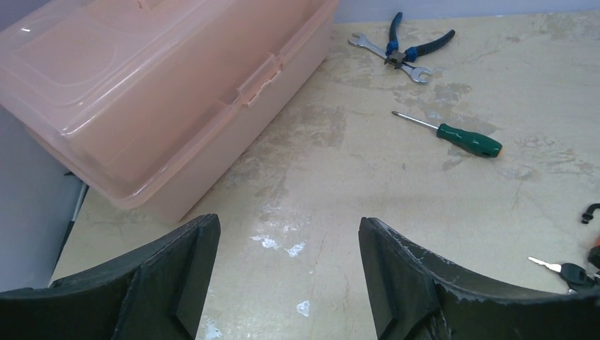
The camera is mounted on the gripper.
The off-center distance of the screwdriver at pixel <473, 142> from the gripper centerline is 0.24 m to the right.
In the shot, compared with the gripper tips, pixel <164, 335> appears lower.
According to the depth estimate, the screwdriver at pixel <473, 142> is 0.42 m from the camera.
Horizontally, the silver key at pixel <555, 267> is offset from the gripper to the right.
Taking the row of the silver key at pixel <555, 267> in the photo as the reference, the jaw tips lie above it.
